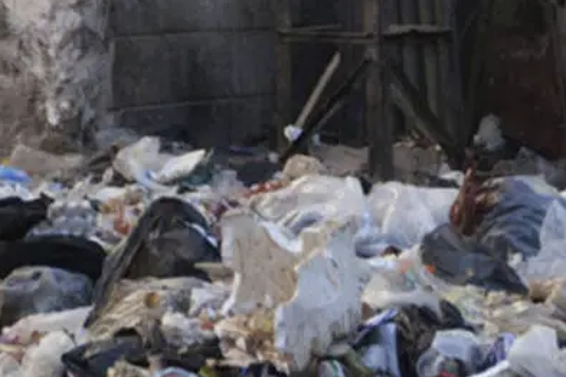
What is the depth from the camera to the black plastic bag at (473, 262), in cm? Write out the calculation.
Opposite edges: (423, 238), (526, 292)
True span parallel to the image plane ~ 42.6 cm
Span in the image = sqrt((526 - 423)**2 + (292 - 238)**2) = 116 px
Focal length ~ 3840 px
Distance = focal length * true span / span in the image = 3840 * 42.6 / 116 = 1410.2 cm
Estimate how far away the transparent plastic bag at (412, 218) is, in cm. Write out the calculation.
Opposite edges: (367, 196), (456, 196)
True span parallel to the image plane ~ 36.1 cm
Span in the image = 456 - 367 = 89 px
Distance = focal length * true span / span in the image = 3840 * 36.1 / 89 = 1557.6 cm
